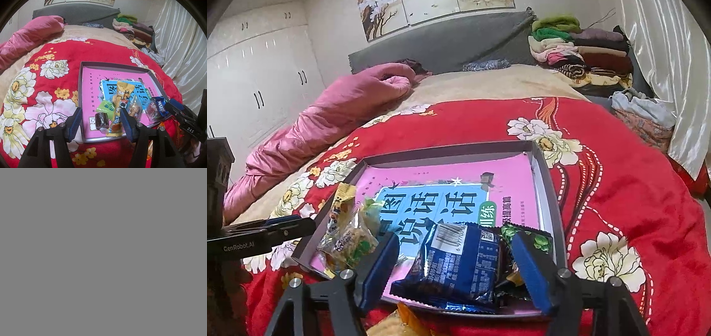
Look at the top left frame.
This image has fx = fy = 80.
In this image, is the dark brown wrapped candy at (101, 118) narrower than 1.4 in?
(a) Yes
(b) No
(a)
In three-dimensional space, how far apart are the dark brown wrapped candy at (101, 118) and the blue packet at (161, 106)?
(a) 6.2 in
(b) 1.8 in
(c) 3.3 in
(a)
